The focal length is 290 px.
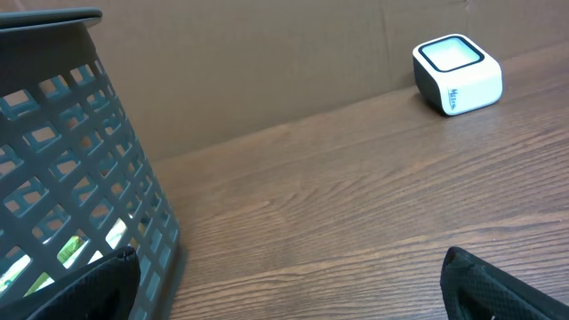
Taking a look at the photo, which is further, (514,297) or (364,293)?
(364,293)

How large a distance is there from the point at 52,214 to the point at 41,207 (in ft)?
0.052

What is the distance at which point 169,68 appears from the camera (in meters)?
0.597

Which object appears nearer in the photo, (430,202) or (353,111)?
(430,202)

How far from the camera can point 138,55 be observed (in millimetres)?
588

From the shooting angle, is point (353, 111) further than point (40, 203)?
Yes

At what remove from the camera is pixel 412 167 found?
0.377 meters

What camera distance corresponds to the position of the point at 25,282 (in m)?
0.155

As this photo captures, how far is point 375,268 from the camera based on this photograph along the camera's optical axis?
27.3 cm

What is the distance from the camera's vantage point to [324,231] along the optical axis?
33.2 centimetres

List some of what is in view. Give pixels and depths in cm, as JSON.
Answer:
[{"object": "basket wall", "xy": [80, 169], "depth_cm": 21.2}, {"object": "scanner", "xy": [456, 75], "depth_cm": 42.2}]

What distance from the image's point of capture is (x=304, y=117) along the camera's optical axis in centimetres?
62.2

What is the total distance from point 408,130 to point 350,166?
11.9cm

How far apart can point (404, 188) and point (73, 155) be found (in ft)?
1.093

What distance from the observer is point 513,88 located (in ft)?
1.502

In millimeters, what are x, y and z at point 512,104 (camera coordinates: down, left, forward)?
(-85, -336, 424)

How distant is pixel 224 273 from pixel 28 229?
0.201m

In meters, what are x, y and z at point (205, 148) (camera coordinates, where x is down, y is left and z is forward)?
(-0.028, 0.180, 0.649)
